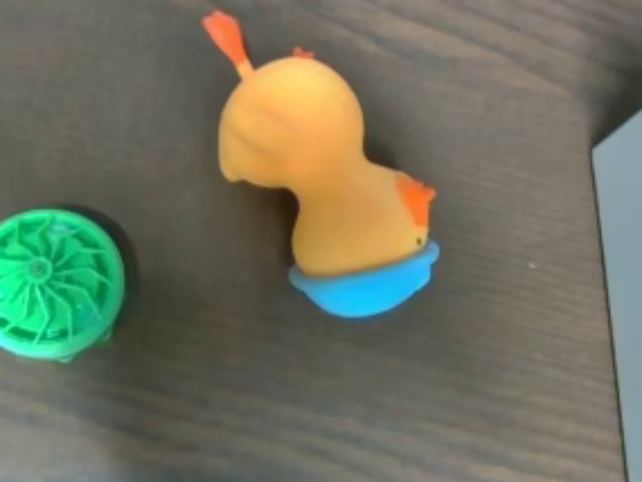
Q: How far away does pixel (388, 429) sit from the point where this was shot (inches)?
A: 10.8
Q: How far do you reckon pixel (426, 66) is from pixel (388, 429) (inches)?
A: 6.2
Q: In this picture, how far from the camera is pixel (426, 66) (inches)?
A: 12.9
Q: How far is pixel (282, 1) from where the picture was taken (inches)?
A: 12.8
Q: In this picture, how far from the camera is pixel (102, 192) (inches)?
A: 11.2
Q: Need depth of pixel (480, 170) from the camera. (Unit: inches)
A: 12.5
